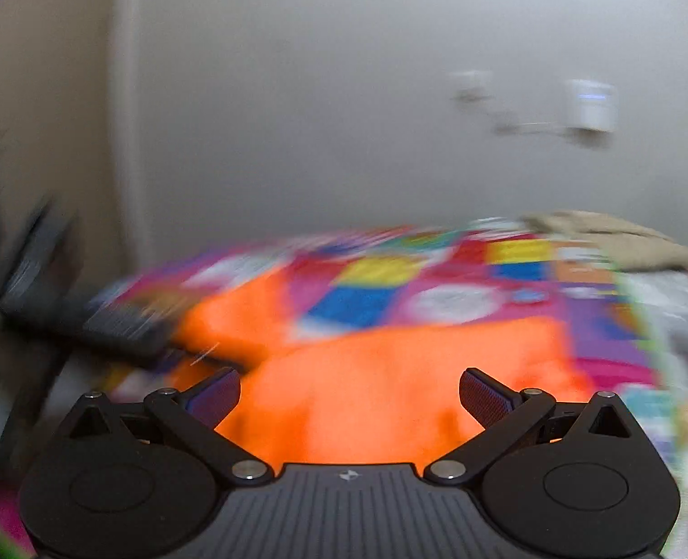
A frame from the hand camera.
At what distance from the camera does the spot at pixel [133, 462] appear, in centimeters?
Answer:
4.9 cm
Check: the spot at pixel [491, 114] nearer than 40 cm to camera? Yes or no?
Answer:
no
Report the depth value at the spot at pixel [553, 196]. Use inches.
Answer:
34.1 in
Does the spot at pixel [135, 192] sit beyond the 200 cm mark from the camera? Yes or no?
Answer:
no
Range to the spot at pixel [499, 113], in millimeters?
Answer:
832 mm
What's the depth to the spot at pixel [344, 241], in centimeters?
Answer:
81.7 cm
